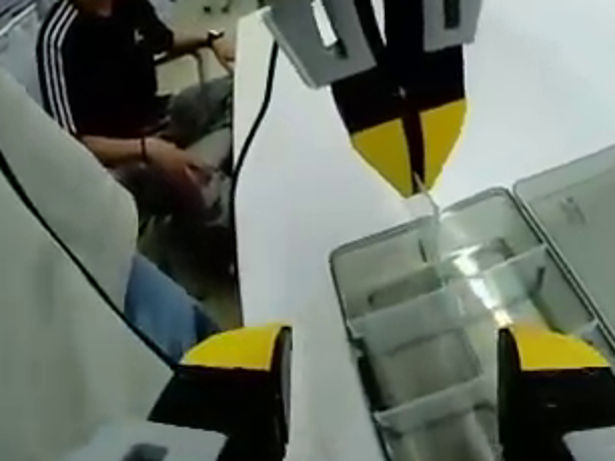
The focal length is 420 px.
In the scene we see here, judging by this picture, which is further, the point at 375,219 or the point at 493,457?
the point at 375,219

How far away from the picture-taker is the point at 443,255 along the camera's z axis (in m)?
0.274

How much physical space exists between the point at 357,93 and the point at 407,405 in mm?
136

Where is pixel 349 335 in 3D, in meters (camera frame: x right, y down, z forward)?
(0.021, 0.056, 0.220)

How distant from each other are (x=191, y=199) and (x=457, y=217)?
2.572 ft

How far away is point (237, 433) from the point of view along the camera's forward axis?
7.4cm

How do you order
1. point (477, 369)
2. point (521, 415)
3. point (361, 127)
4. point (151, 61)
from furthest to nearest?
point (151, 61)
point (477, 369)
point (361, 127)
point (521, 415)

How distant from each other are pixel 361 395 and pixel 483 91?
0.979 feet

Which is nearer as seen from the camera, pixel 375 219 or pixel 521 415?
pixel 521 415

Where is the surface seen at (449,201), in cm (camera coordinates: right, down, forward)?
(10.6, -2.0, 30.3)

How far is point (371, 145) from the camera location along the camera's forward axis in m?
0.156

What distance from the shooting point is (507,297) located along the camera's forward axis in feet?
0.776

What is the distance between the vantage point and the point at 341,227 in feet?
1.068

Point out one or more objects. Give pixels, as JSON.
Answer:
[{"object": "clear compartment box", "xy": [423, 367]}, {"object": "thin clear divider", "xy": [427, 221]}]

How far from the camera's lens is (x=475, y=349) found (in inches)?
9.06

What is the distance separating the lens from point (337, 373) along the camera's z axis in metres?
0.254

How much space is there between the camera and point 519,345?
0.092 m

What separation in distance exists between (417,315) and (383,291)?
2.08 inches
